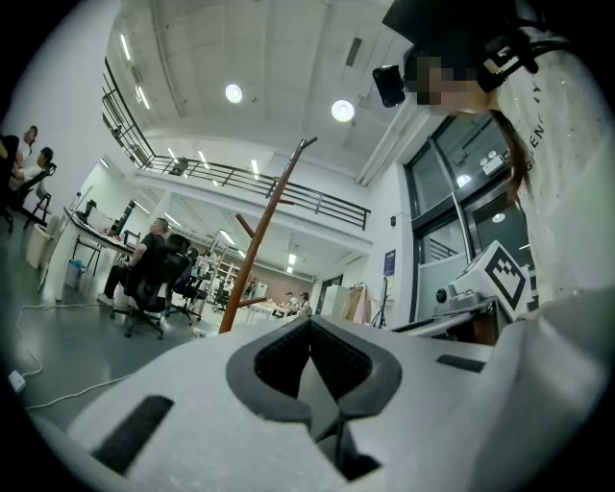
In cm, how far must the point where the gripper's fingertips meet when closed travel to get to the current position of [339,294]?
341.5

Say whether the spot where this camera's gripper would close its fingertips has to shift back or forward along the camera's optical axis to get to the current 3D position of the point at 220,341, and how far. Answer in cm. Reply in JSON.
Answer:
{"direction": "back", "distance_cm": 4.6}

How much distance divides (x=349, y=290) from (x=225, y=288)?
4490 mm

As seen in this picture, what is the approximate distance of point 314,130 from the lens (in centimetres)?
357.2

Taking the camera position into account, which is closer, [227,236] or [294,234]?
[294,234]

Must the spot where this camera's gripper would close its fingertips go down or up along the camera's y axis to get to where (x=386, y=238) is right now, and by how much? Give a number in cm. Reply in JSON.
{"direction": "up", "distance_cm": 17.4}

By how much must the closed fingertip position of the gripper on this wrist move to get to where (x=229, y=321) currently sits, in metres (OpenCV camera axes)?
(-0.232, 0.165, 0.244)

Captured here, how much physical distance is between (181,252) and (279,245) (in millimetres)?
3511

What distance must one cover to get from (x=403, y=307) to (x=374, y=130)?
13.954 ft

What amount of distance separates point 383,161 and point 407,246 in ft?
8.325

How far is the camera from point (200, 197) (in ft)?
10.346

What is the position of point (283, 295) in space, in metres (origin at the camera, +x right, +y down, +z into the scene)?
(-0.912, 1.929, 5.285)

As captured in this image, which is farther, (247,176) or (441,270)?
(247,176)

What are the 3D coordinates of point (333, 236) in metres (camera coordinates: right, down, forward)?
(0.595, -0.182, 3.294)

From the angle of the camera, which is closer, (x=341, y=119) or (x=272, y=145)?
(x=341, y=119)

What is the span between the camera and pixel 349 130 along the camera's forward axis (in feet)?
10.947

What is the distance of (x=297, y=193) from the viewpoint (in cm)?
367.9

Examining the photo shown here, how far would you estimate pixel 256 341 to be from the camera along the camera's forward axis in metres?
0.067

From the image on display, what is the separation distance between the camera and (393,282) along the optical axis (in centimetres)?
213.1

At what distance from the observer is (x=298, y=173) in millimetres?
4039

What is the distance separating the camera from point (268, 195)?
3590 millimetres

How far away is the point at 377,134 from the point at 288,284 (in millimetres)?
5760

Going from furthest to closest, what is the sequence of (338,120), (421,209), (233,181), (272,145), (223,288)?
(223,288)
(272,145)
(233,181)
(338,120)
(421,209)

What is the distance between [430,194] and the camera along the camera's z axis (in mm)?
2404

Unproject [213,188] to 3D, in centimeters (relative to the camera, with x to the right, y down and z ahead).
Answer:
(-239.1, -142.3, 317.4)

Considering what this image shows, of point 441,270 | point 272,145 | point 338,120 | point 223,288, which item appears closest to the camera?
point 441,270

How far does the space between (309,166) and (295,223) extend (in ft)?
7.301
